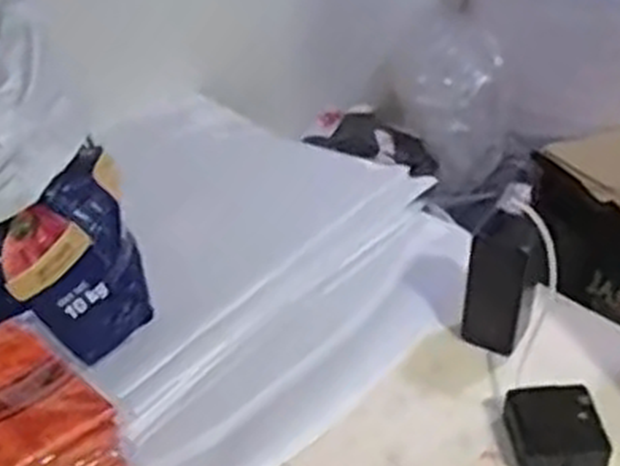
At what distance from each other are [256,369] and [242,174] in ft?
1.211

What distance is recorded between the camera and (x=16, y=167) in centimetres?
73.0

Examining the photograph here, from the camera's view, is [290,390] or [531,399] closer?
[531,399]

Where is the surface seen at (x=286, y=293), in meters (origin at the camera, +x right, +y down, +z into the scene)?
(-0.024, 0.063, 0.931)

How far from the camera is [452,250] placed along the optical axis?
1.000 m

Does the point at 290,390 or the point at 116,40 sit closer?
the point at 290,390

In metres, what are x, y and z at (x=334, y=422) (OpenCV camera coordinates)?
(0.022, 0.167, 0.792)

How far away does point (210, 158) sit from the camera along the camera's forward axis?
1.172m

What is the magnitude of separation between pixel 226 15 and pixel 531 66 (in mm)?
525

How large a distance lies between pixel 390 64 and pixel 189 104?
0.591m

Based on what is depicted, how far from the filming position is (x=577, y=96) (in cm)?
159.0

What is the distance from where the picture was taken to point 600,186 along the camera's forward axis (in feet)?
4.697

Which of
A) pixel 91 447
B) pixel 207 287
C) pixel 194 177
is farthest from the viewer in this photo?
pixel 194 177

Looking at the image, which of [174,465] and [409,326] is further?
[409,326]

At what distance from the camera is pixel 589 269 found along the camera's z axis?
1.522m

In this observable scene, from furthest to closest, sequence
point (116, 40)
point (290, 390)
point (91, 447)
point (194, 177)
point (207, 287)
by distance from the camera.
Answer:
point (116, 40)
point (194, 177)
point (207, 287)
point (290, 390)
point (91, 447)

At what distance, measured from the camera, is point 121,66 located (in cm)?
144.6

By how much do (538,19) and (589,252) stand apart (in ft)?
1.304

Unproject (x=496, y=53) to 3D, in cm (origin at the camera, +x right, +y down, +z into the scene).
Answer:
(32.3, -30.9, 159.7)

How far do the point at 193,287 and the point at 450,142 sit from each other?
0.738 meters

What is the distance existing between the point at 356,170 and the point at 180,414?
40.9cm

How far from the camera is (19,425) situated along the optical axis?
564 millimetres

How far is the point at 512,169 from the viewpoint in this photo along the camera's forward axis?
1595 millimetres
